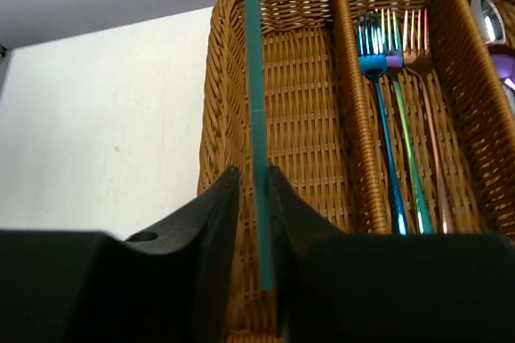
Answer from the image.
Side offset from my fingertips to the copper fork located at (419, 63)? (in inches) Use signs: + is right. 5.3
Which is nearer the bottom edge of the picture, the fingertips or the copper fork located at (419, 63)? the fingertips
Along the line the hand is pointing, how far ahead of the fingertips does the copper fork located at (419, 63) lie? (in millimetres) 153
